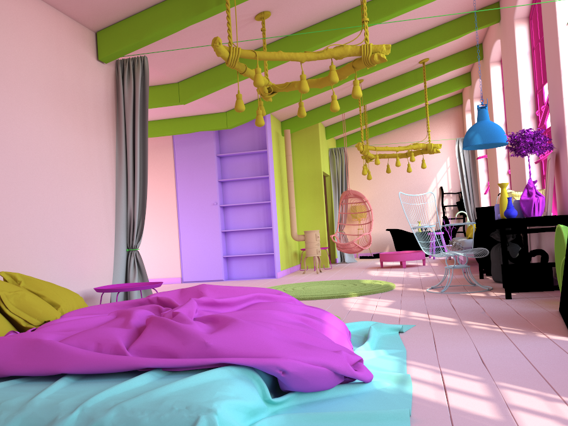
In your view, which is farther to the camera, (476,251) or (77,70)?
(476,251)

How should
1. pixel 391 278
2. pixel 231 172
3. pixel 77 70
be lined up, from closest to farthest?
pixel 77 70 < pixel 391 278 < pixel 231 172

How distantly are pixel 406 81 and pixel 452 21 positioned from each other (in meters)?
2.18

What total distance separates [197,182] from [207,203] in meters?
0.45

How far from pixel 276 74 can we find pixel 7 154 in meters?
5.00

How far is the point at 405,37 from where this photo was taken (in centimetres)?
881

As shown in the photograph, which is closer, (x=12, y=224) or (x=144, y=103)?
(x=12, y=224)

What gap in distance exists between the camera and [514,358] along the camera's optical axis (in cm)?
328

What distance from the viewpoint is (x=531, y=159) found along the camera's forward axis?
7598 millimetres

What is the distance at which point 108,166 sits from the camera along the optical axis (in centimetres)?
564

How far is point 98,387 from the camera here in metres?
2.39

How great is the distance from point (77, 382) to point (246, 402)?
2.59 ft

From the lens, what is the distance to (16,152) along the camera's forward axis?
4308 millimetres

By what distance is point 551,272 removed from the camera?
6.05 metres

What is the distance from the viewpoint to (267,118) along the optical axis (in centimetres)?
1024

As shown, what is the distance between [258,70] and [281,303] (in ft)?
7.74

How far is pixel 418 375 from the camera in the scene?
305 cm

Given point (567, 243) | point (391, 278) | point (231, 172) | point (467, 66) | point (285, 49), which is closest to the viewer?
point (567, 243)

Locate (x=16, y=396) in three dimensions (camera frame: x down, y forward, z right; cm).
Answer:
(78, 236, -113)

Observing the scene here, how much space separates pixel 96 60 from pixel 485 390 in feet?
15.3

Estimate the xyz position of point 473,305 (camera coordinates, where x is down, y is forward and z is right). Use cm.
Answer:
(89, 539, 183)

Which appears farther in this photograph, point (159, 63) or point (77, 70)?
point (159, 63)

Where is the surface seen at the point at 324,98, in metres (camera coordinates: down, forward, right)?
(-2.19, 10.75, 0.77)
